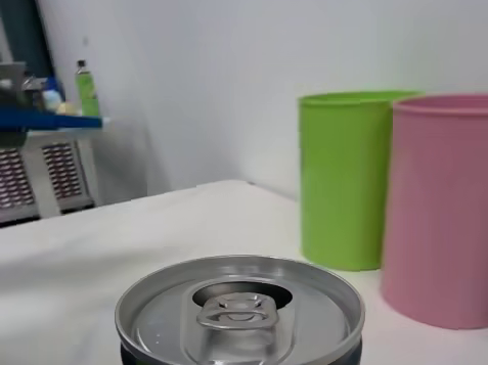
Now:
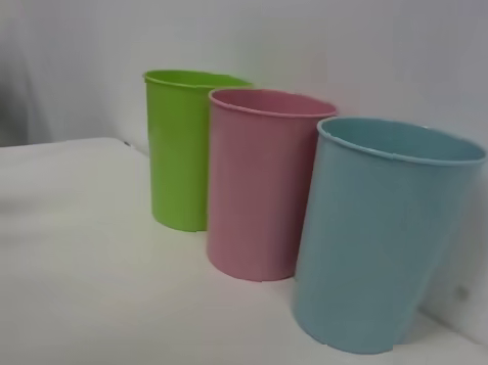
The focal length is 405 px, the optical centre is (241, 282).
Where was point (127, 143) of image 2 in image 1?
[251, 183]
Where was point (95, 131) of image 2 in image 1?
[216, 175]
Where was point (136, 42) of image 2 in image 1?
[263, 78]
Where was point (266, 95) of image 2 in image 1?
[450, 100]
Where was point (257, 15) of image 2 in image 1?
[423, 14]
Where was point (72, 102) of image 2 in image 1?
[191, 151]
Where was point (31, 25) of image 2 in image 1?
[151, 86]
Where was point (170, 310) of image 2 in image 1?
out of view
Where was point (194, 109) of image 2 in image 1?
[362, 128]
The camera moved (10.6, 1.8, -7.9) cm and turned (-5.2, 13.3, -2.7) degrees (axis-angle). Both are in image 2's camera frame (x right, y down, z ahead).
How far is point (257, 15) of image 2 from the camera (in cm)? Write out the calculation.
In image 1: (423, 14)
Lens distortion: too large to triangulate
Depth ≈ 59.6 cm
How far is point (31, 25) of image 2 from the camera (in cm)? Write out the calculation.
In image 1: (151, 86)
Lens distortion: too large to triangulate
Depth ≈ 129.5 cm
